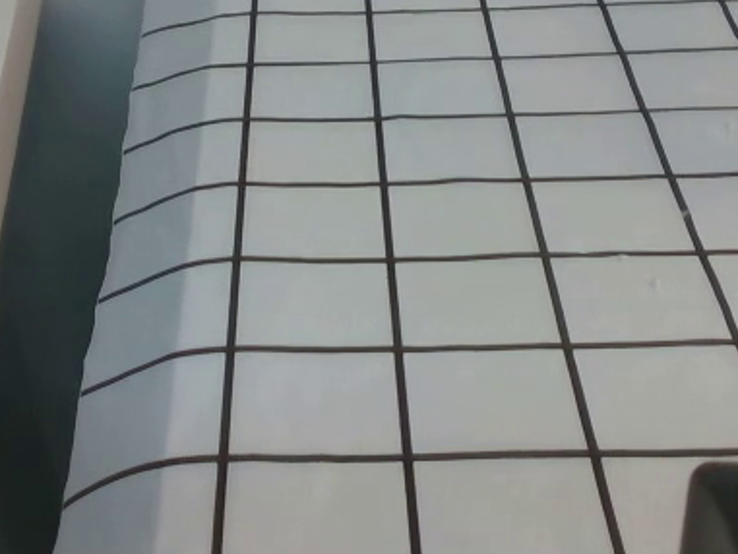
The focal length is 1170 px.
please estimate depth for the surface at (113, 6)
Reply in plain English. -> Looks like 0.615 m.
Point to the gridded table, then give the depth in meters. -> (475, 258), 0.416 m
